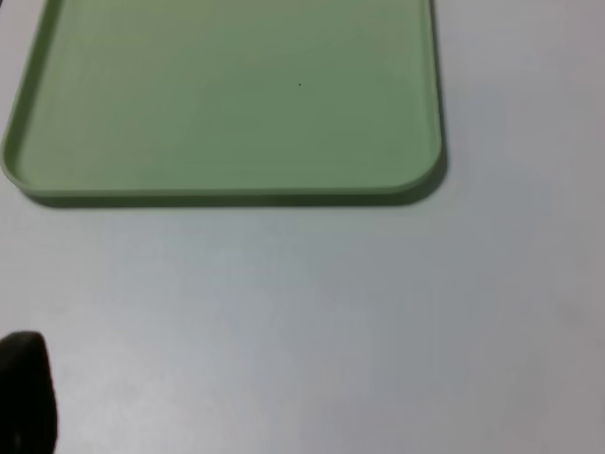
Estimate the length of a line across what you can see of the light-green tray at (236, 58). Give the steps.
Actual span ≈ 27.0 cm
Opposite edges: (28, 61), (434, 61)
Apparent span = 434 - 28 = 406 px
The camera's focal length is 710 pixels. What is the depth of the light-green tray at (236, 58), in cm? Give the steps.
Distance = focal length * actual span / apparent span = 710 * 27.0 / 406 = 47.2 cm
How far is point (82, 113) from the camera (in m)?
0.461
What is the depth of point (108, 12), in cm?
50.9
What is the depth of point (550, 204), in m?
0.405
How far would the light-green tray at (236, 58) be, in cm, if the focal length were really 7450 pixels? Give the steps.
Distance = focal length * actual span / apparent span = 7450 * 27.0 / 406 = 495.4 cm
